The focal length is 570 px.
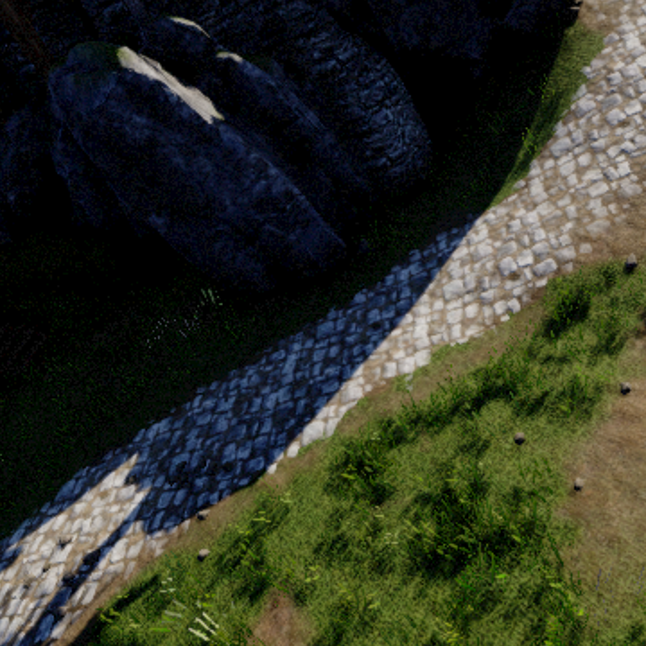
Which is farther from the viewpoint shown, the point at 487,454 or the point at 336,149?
the point at 336,149

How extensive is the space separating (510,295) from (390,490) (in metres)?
4.25

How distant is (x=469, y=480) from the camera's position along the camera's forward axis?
7.97 metres

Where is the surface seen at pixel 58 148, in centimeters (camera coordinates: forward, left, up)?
(1551, 697, 461)

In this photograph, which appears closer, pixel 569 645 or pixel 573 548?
pixel 569 645

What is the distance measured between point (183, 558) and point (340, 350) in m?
4.66

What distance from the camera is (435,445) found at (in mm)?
8650

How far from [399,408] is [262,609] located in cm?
369

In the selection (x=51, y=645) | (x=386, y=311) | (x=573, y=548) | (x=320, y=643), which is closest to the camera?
(x=573, y=548)

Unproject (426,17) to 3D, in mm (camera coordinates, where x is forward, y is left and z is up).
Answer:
(12832, -2320, 6779)

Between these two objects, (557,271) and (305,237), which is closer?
(557,271)

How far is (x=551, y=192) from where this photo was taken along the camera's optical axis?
37.2ft

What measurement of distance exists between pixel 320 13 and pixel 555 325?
901cm

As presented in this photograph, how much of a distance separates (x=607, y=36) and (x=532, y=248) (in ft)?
19.7

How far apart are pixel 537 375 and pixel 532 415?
77cm

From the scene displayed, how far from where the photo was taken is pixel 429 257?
1231 cm

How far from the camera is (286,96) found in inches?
510

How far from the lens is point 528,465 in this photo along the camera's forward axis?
25.4ft

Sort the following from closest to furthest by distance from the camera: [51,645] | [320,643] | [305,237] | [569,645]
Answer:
[569,645]
[320,643]
[51,645]
[305,237]

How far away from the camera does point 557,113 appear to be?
1261 cm

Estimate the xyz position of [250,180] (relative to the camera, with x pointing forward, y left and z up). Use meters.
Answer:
(12.05, 1.48, 2.95)

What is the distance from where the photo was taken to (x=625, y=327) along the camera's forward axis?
875 cm

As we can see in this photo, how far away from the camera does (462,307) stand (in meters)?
10.7
